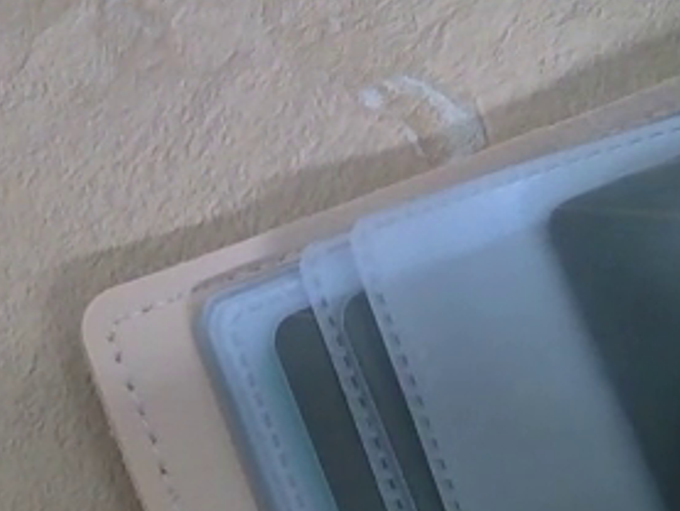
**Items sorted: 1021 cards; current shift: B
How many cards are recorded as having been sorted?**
The record states that 1021 cards have been sorted.

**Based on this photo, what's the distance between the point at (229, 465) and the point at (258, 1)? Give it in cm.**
approximately 5.4 centimetres

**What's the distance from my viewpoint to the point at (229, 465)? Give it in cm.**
approximately 10.4 centimetres

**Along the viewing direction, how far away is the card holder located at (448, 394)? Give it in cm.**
approximately 9.9 centimetres

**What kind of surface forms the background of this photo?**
A rough, textured beige surface.

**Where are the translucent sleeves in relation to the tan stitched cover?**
The translucent sleeves are on top of the tan stitched cover.

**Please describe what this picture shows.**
The picture shows a close view of a light tan, stitched holder with several translucent plastic sleeves containing dark inserts, set against a rough beige surface.

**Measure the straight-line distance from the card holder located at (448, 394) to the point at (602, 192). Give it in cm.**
approximately 2.9 centimetres

